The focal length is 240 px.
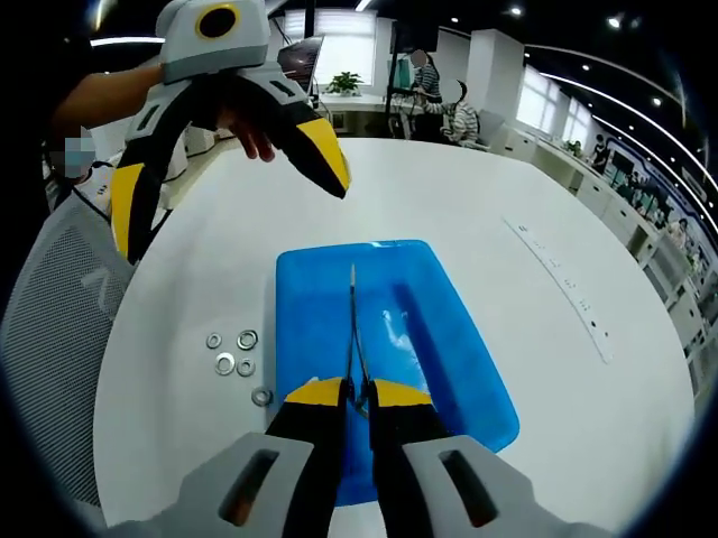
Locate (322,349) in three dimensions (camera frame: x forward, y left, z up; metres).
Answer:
(0.175, 0.030, -0.058)

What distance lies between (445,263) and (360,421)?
0.189 metres

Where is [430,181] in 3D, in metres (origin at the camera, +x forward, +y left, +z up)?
(0.420, -0.134, 0.180)

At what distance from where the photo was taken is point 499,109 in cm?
284.5

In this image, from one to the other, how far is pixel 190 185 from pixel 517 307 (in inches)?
117.46

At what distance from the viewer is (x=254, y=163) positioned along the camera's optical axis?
0.458 metres

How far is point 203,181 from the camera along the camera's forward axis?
1.310 feet

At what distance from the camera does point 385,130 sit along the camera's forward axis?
1.803 m

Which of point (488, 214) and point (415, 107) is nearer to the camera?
point (488, 214)

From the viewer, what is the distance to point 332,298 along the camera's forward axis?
0.683 ft

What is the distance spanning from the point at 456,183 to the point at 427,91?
1576 millimetres

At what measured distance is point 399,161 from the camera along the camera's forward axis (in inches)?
19.05

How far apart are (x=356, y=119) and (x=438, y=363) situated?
3.061 meters

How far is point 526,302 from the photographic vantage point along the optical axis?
22.2 cm

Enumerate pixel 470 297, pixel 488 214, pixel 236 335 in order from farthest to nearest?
1. pixel 488 214
2. pixel 470 297
3. pixel 236 335

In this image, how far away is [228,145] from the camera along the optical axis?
3176 mm

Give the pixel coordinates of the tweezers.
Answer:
(352,324)

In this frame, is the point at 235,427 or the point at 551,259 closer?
the point at 235,427
